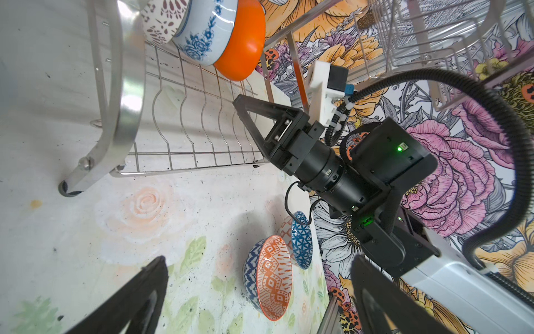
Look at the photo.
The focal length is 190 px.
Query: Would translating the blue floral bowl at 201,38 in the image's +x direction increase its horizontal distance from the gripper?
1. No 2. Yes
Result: 1
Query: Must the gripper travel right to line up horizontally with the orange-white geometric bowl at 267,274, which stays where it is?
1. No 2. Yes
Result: 2
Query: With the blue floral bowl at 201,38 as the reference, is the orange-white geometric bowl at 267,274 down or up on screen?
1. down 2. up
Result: 1
